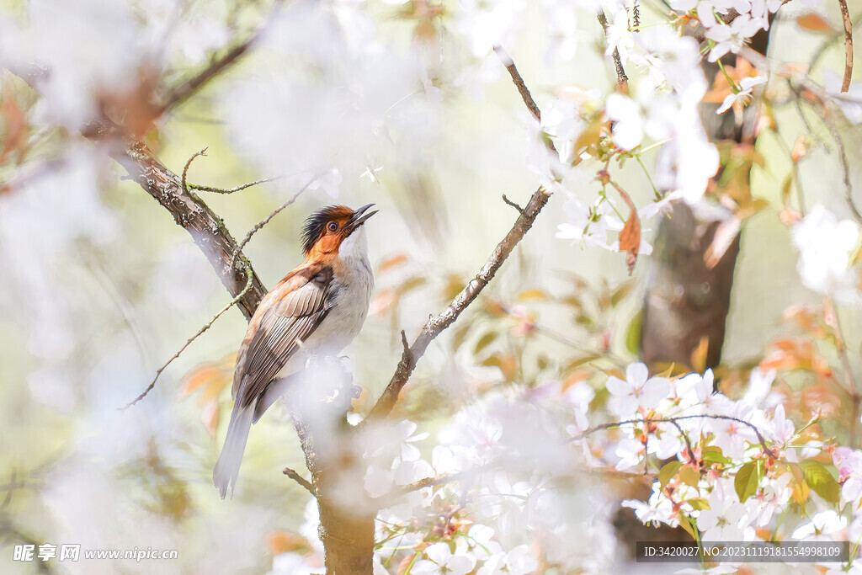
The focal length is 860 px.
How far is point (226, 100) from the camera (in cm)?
56.6
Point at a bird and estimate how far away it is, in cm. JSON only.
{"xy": [298, 322], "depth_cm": 55.0}
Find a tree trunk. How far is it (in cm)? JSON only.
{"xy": [684, 257], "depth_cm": 66.6}
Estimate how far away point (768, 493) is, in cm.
50.5
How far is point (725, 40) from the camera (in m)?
0.436
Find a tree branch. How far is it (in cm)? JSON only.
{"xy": [458, 306], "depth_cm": 45.7}
